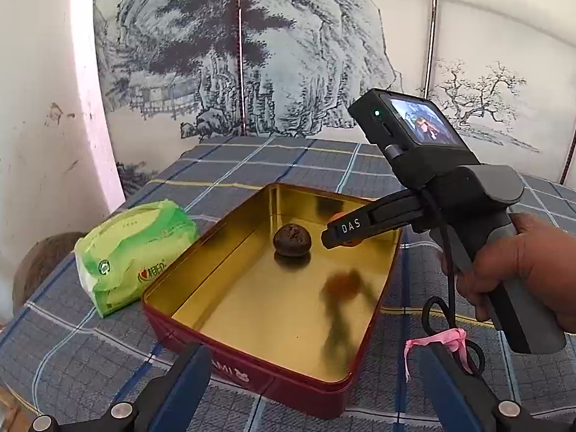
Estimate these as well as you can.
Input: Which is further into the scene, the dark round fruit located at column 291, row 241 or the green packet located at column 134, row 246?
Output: The dark round fruit, I'd say.
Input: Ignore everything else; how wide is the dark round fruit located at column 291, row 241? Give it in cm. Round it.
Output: About 4 cm.
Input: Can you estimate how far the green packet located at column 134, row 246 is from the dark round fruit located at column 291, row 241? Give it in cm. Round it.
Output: My estimate is 16 cm.
